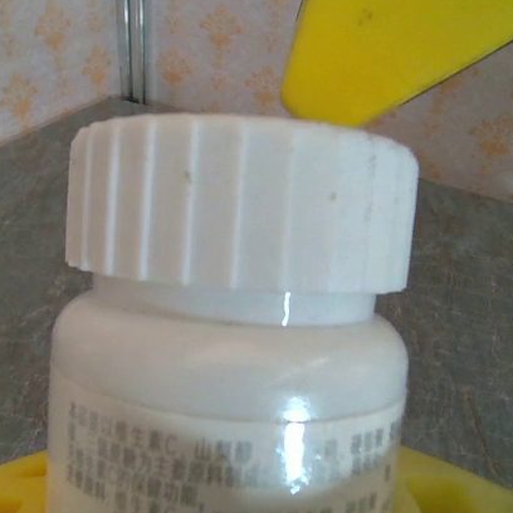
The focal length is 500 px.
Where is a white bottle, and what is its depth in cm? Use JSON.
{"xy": [228, 369], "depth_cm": 5.3}
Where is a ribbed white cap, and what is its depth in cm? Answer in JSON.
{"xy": [233, 203], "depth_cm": 5.3}
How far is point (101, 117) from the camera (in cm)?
62.4
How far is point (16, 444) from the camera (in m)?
0.26
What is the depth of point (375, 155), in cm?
5.6
